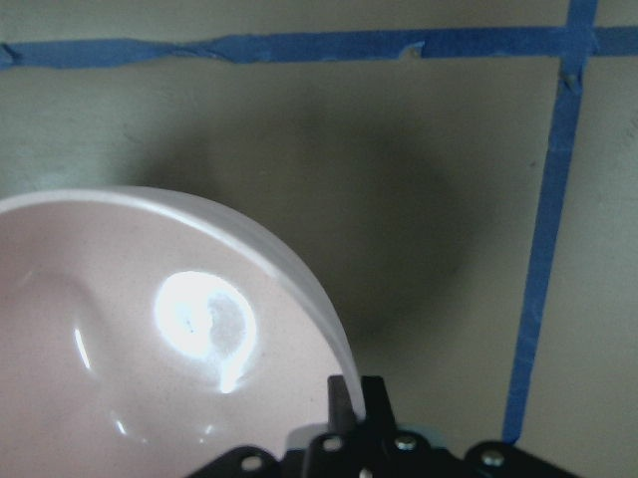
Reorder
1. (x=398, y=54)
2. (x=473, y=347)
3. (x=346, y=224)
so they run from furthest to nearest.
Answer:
(x=473, y=347) > (x=346, y=224) > (x=398, y=54)

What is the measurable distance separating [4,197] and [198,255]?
8.9cm

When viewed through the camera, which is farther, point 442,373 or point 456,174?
point 442,373

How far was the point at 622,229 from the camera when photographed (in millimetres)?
194

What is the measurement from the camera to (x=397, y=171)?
0.19 m

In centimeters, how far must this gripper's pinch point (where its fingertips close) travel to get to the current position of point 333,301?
5.9

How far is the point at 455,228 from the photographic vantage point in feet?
0.64

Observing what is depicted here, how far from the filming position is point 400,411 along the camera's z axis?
0.768ft

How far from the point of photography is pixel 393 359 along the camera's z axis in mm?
222

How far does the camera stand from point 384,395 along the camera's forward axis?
14.2 cm

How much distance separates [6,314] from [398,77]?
168mm

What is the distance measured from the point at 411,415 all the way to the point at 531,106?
0.16 metres

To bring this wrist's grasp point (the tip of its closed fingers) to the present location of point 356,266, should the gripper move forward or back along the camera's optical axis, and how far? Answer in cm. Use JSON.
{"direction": "forward", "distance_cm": 4.3}

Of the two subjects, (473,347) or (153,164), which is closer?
(153,164)

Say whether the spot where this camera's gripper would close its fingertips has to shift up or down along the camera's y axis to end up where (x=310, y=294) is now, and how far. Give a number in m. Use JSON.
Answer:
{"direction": "up", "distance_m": 0.043}

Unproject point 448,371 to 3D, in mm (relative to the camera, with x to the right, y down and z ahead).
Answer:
(60, 66, 224)

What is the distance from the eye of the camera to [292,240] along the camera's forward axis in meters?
0.20

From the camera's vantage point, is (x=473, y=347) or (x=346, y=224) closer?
(x=346, y=224)

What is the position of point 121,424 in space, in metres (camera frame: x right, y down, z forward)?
(-0.087, 0.081, 0.197)

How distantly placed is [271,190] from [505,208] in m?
0.10

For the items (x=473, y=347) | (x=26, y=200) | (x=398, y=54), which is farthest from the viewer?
(x=473, y=347)

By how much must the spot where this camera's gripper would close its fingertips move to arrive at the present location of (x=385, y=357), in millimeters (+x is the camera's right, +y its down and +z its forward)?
(18, -2, 62)

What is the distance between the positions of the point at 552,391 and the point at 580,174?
11.1 centimetres

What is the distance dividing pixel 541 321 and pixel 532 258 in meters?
0.03

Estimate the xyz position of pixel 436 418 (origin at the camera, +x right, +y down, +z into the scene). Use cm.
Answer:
(5.7, 9.4, 23.5)

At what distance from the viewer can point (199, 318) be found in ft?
0.66

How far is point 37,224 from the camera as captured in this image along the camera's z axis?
0.15 m
